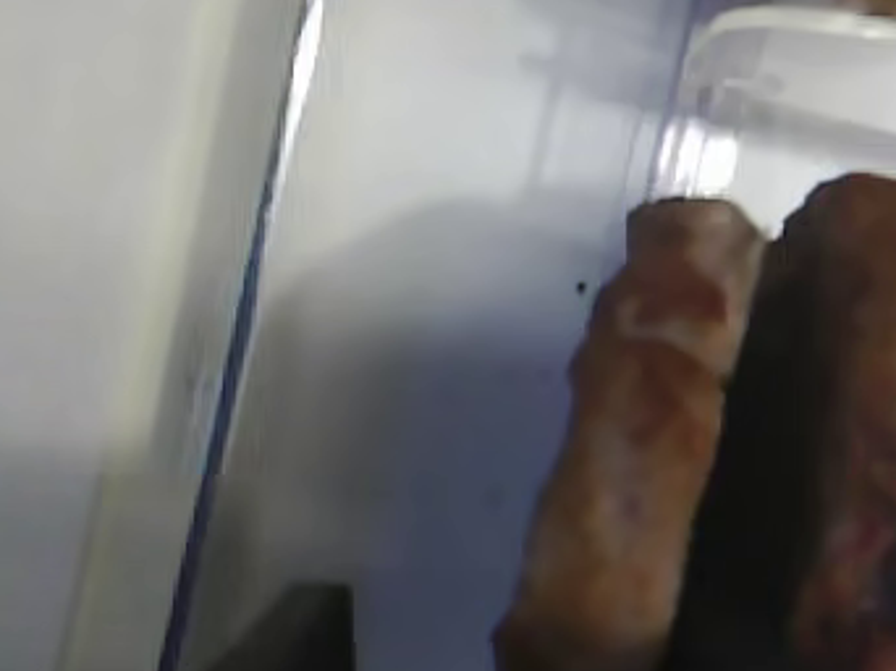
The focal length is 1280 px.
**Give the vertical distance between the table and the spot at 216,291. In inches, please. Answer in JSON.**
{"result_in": 0.0}

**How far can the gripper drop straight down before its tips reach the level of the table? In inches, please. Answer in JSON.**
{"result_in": 3.2}

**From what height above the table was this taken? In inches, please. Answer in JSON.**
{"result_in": 7.9}

